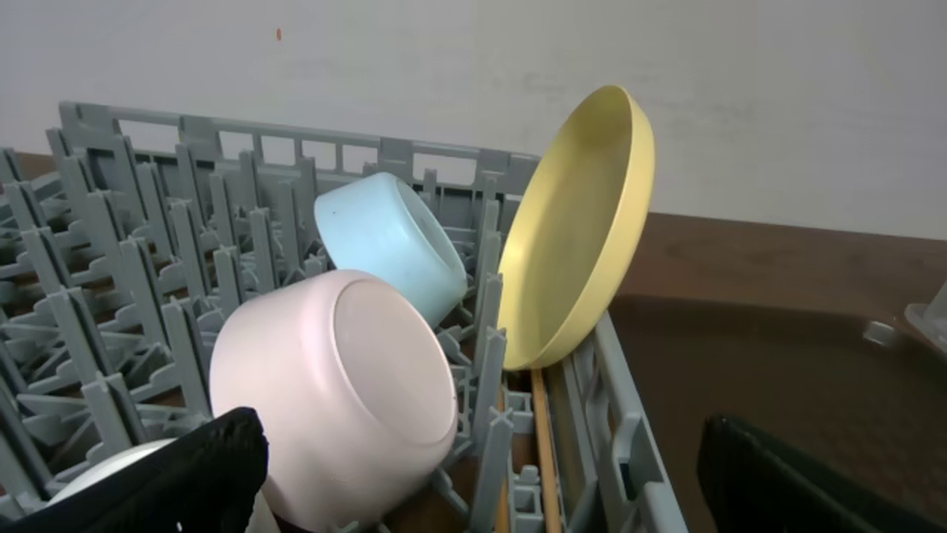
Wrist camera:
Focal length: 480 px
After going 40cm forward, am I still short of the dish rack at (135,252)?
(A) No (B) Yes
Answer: A
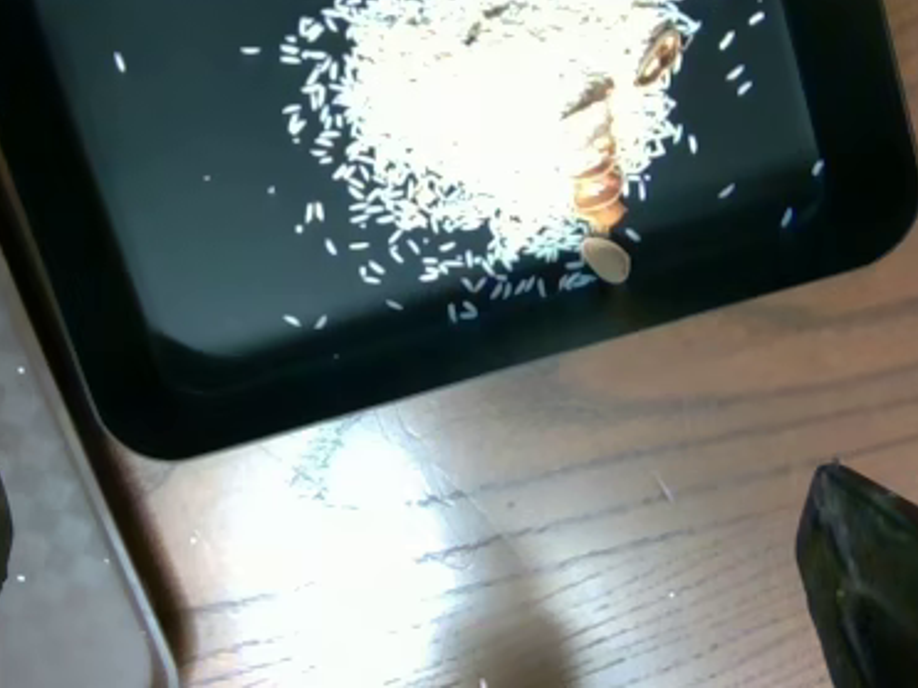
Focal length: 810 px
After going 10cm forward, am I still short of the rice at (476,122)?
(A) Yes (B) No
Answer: A
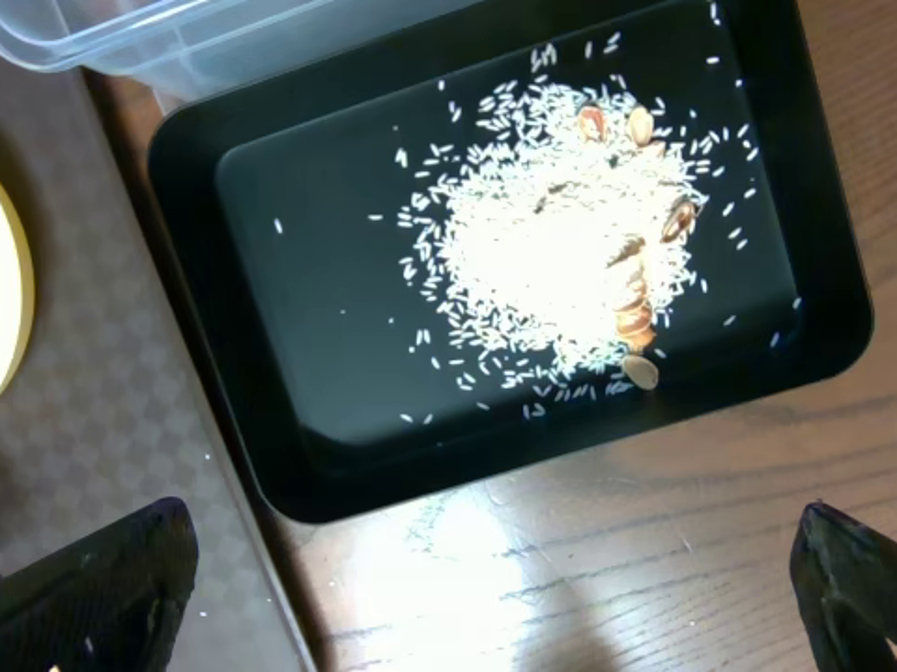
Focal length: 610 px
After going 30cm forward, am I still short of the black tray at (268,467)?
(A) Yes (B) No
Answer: B
